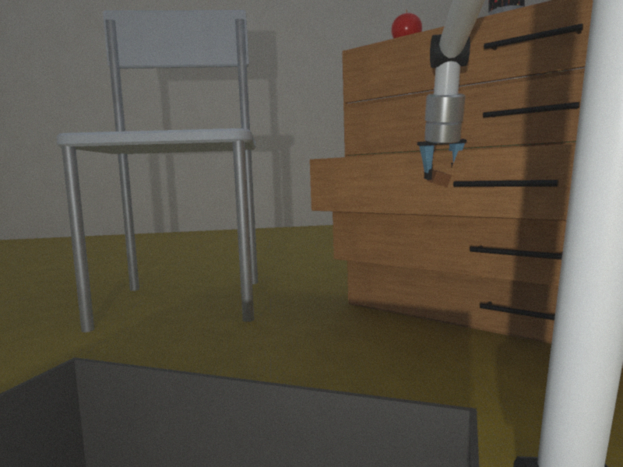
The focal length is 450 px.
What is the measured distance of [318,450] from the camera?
1.293 feet

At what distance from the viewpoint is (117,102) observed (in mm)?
1361

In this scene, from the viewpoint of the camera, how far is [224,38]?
4.519 ft

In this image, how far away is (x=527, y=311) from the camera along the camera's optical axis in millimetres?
878

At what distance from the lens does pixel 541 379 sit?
75.3 cm

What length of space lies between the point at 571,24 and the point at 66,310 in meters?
1.350

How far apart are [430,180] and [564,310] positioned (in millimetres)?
574

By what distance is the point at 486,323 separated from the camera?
967 millimetres

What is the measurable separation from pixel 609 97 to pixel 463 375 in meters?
0.636

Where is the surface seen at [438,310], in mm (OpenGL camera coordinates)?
(291, -177, -1035)

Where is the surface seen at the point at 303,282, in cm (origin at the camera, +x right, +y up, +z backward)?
(-2.6, -16.0, -146.4)

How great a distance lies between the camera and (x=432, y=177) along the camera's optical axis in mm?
827

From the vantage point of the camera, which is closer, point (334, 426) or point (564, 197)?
point (334, 426)

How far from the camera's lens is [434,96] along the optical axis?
0.766m

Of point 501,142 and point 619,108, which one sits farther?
point 501,142

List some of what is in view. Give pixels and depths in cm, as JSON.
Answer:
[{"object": "block", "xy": [440, 178], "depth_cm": 82.4}]

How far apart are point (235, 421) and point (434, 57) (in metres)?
0.628
